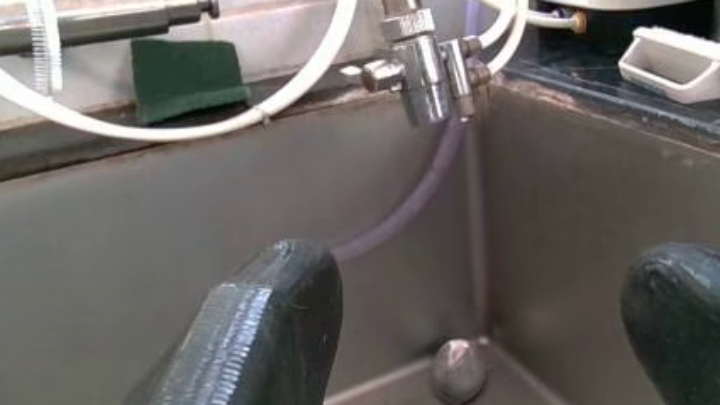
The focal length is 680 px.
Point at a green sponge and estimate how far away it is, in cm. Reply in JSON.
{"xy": [180, 77], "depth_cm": 40.6}
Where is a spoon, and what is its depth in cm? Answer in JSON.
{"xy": [459, 373], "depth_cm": 48.8}
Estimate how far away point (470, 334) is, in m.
0.527
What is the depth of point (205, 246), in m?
0.404
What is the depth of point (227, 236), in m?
0.409
